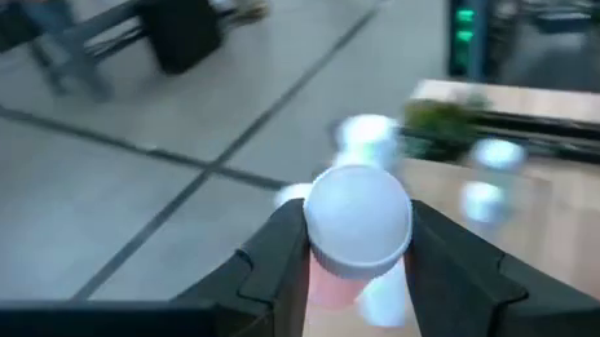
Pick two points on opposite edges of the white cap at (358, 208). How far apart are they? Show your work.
Real span ≈ 2.6 cm
Edges: (358, 165), (358, 278)
Apparent span = 278 − 165 = 113 px
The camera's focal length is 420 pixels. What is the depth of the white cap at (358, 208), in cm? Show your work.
Distance = focal length × real span ÷ apparent span = 420 × 2.6 ÷ 113 = 9.7 cm
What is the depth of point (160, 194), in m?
2.053
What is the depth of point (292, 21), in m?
3.786
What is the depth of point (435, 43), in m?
2.904
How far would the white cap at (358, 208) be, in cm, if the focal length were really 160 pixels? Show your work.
Distance = focal length × real span ÷ apparent span = 160 × 2.6 ÷ 113 = 3.7 cm
